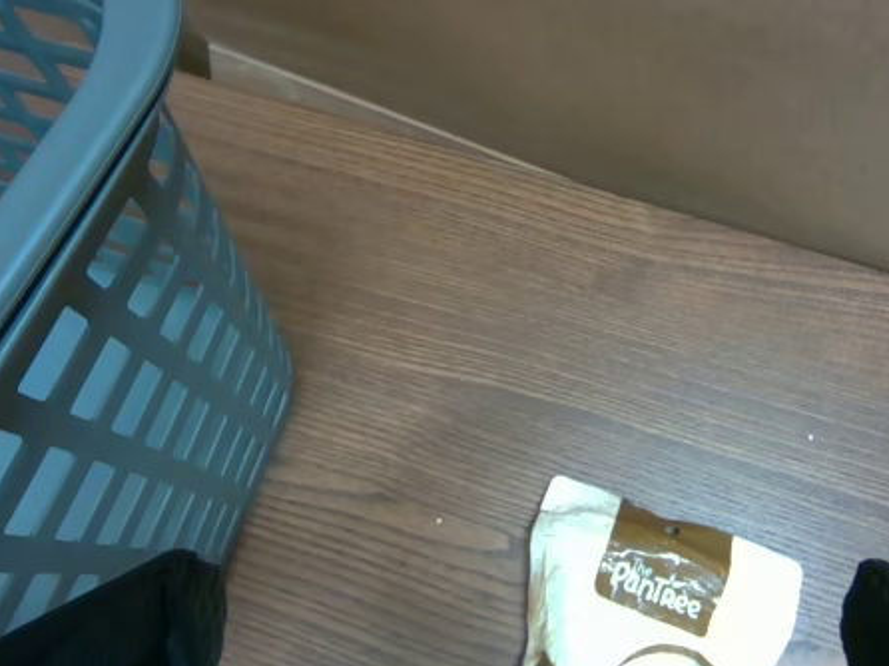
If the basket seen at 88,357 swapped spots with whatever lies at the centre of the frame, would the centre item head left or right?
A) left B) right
A)
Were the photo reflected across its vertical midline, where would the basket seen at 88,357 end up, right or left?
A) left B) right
B)
